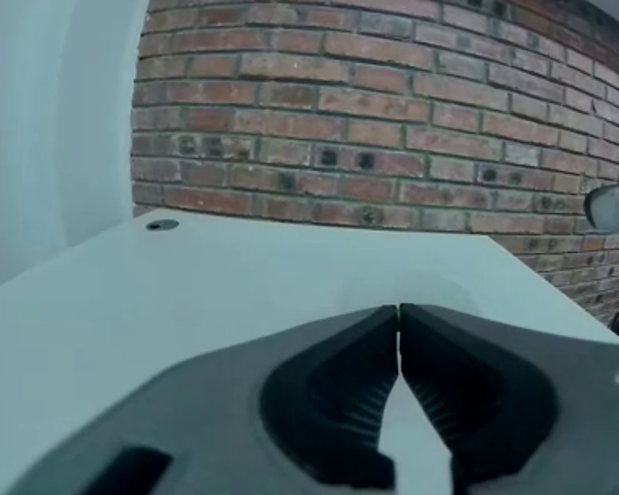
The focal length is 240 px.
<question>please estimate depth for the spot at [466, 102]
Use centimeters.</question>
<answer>Around 37.1 cm</answer>
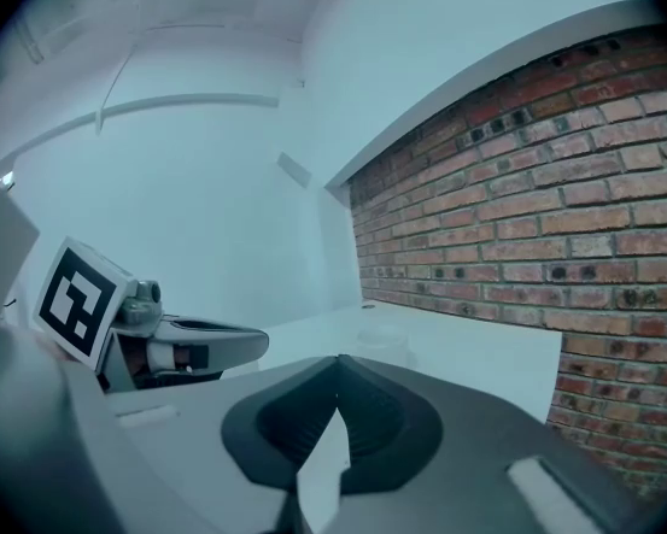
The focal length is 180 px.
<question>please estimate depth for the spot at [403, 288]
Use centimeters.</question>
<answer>Around 73.9 cm</answer>
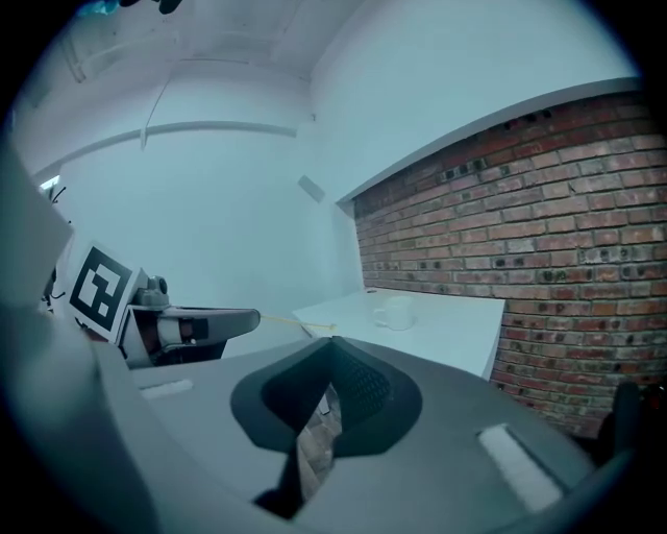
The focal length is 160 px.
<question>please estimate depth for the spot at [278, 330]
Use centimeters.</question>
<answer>Around 99.0 cm</answer>
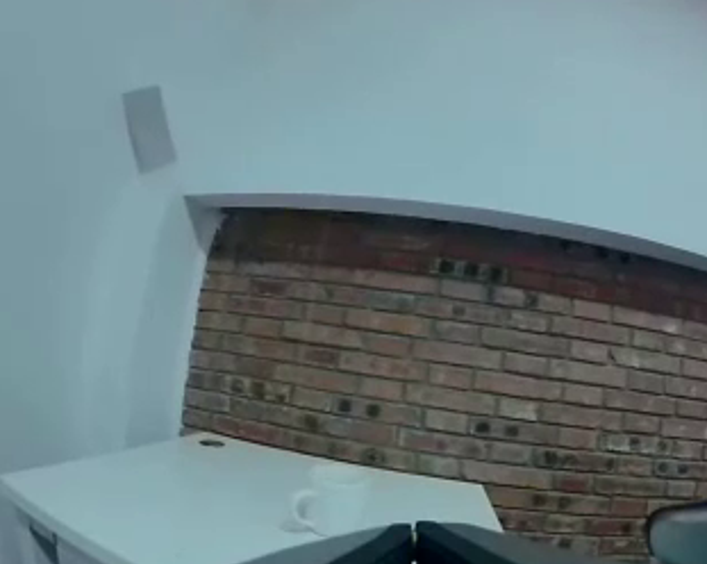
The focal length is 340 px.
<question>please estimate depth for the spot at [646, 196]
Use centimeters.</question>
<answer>Around 69.7 cm</answer>
